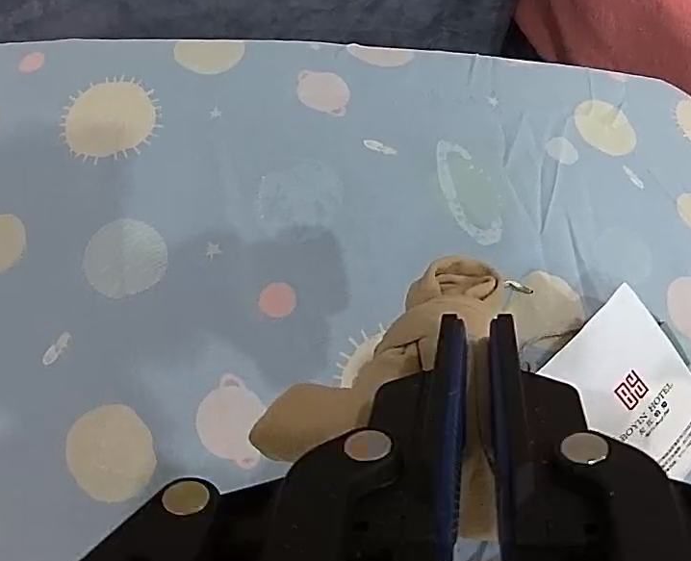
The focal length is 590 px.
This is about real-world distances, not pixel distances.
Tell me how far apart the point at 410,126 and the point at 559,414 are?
11.61 inches

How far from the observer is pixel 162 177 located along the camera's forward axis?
0.33 m

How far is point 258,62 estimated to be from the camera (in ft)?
1.22

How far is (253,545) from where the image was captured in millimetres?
76

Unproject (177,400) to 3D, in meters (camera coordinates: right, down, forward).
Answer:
(-0.082, 0.059, 0.273)

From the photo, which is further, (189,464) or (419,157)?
(419,157)

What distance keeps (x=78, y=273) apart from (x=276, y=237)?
11.1 centimetres

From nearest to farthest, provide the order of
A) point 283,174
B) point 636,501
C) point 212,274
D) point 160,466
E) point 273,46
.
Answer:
1. point 636,501
2. point 160,466
3. point 212,274
4. point 283,174
5. point 273,46

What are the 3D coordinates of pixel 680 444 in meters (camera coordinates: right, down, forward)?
(0.165, 0.092, 0.262)

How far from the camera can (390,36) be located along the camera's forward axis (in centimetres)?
61.1

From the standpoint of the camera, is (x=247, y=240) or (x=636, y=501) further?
(x=247, y=240)

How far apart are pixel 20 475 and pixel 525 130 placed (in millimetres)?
366

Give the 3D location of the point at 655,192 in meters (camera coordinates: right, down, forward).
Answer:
(0.212, -0.056, 0.363)

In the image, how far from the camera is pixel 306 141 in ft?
1.13

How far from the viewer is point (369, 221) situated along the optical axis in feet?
1.07

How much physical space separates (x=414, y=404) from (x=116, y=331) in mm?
228

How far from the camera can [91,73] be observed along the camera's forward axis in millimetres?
353

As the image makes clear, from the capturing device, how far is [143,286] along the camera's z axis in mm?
297

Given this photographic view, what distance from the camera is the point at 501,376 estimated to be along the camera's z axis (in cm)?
9.8

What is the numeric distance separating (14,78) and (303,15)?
286 millimetres

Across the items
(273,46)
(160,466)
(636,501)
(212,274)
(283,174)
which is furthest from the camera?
(273,46)

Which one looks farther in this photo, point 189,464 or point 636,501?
point 189,464

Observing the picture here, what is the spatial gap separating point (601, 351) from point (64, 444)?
0.26 m
